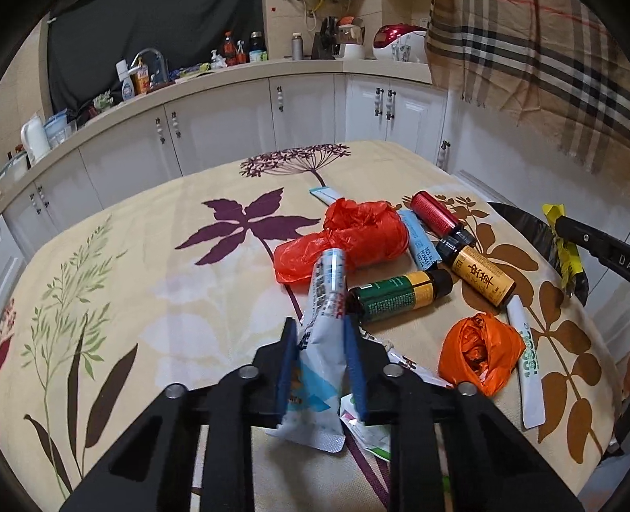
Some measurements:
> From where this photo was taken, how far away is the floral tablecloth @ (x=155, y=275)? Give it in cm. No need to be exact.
Roughly 19 cm.
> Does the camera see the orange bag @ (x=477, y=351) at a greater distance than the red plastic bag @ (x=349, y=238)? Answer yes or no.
No.
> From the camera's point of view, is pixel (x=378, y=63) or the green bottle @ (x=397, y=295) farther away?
Pixel (x=378, y=63).
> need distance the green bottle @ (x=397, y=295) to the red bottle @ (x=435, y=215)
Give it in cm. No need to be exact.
Roughly 10 cm.
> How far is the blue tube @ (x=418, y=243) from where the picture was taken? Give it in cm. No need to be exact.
Roughly 18 cm.
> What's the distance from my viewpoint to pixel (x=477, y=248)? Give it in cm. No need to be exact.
Roughly 19 cm.
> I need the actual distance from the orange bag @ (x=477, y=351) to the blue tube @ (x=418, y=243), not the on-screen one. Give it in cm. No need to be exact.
Roughly 10 cm.
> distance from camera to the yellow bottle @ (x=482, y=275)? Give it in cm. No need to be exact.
Roughly 15 cm.
